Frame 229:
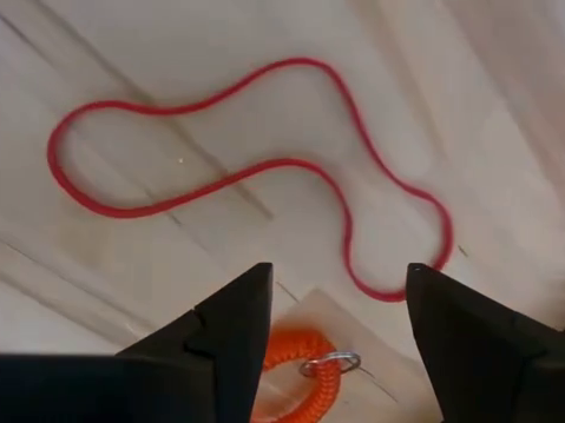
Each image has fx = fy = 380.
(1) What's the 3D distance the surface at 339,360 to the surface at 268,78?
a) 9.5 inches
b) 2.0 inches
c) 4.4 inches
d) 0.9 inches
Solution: c
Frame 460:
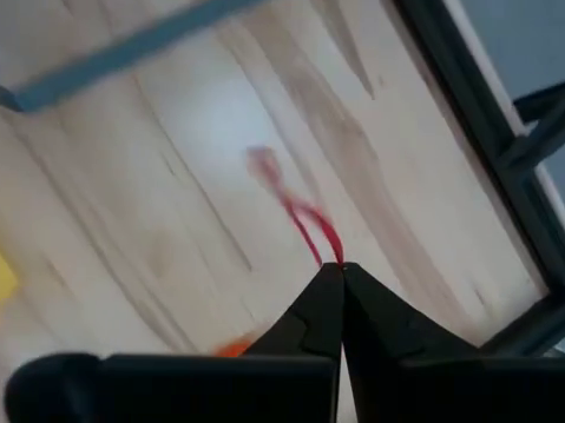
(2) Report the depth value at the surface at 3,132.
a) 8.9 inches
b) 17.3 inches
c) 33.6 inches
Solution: a
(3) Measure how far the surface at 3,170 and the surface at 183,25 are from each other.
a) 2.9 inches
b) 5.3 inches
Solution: b
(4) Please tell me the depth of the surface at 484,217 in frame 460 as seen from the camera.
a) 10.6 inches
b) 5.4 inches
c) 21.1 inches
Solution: a
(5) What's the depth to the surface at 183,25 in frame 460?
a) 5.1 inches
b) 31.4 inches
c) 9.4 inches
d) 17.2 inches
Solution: c
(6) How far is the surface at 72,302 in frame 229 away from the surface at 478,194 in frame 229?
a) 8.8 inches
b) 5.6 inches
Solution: b
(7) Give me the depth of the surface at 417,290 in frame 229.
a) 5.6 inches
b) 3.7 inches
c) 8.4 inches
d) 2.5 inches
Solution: b
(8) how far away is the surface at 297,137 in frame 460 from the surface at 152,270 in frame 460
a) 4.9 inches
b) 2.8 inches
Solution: a
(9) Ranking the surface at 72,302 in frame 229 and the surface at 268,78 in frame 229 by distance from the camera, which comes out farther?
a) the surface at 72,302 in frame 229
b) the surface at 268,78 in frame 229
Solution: a
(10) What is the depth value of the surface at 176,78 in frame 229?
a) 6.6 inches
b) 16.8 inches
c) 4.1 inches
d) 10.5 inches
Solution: c
